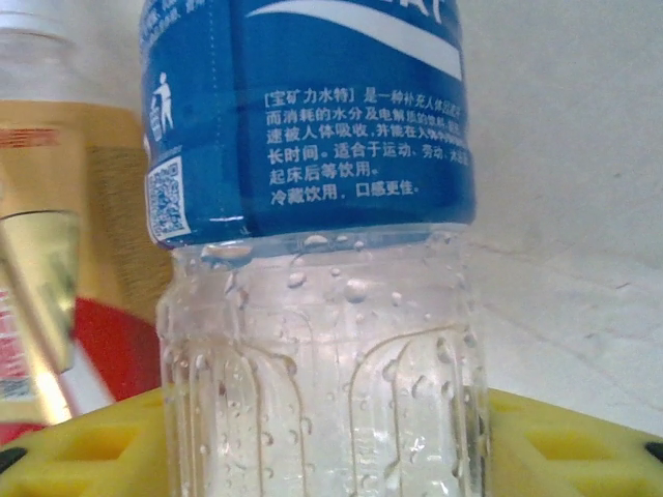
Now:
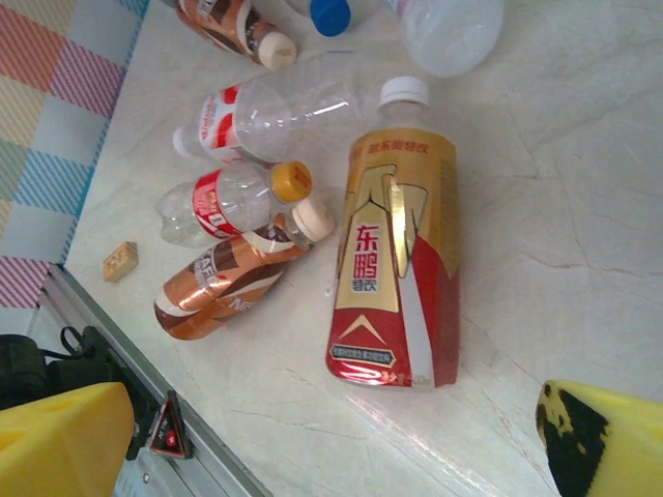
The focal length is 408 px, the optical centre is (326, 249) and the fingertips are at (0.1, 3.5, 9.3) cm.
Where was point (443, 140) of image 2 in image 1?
[95, 109]
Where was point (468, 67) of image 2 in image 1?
out of view
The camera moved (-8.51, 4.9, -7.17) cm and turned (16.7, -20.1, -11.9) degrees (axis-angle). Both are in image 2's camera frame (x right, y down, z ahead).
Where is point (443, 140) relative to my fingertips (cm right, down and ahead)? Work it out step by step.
Match in image 1: (95, 109)
Lens distortion: small
Without the rotation = (95, 109) rotated by (-16.7, 20.1, 11.9) degrees = (282, 218)
Shift in x = 282 - 443 = -161 px
Pixels from centre = 282 - 326 = -44 px
Depth = (focal length · move right - pixels from centre · move ahead) / shift = (408 · (-8.51) - (-44) · (-7.17)) / (-161) = (-3472.08 - 315.48) / (-161) = -3787.56 / (-161) = 23.5 cm
Right of the camera = (x - centre x) · depth / focal length = (443 - 326) · 23.5 / 408 = 6.7 cm
Down from the camera = (y - centre y) · depth / focal length = (140 - 249) · 23.5 / 408 = -6.3 cm
From the fingertips = (right, down, depth) - fingertips = (6.7, -6.3, 23.5) - (0.1, 3.5, 9.3) = (6.6, -9.8, 14.2) cm
Between the fingers? no
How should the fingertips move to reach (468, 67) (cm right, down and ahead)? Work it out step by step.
Match in image 1: out of view, so can't triangulate
Estimated depth ≈ 25.1 cm
Right of the camera = (x - centre x) · depth / focal length = (468 - 326) · 25.1 / 408 = 8.7 cm
Down from the camera = (y - centre y) · depth / focal length = (67 - 249) · 25.1 / 408 = -11.2 cm
From the fingertips = (right, down, depth) - fingertips = (8.7, -11.2, 25.1) - (0.1, 3.5, 9.3) = (8.6, -14.7, 15.8) cm
Between the fingers? no
